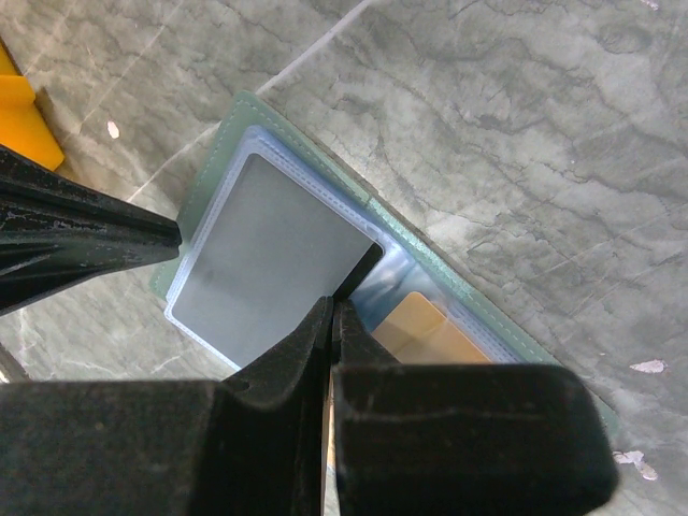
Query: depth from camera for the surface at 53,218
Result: The camera's distance to the surface at 53,218 comes out to 11.8 centimetres.
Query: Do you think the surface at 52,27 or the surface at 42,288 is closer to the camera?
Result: Looking at the surface at 52,27 and the surface at 42,288, what sits nearer the lens is the surface at 42,288.
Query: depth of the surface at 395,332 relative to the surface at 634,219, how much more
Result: With the surface at 634,219 set to zero depth, the surface at 395,332 sits at 3.5 centimetres.
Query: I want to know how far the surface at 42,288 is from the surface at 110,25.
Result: The direct distance between the surface at 42,288 and the surface at 110,25 works out to 10.5 centimetres.
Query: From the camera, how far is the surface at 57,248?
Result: In camera coordinates, the surface at 57,248 has a depth of 12.7 centimetres.
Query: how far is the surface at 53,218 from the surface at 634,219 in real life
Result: The Euclidean distance from the surface at 634,219 to the surface at 53,218 measures 15.7 centimetres.
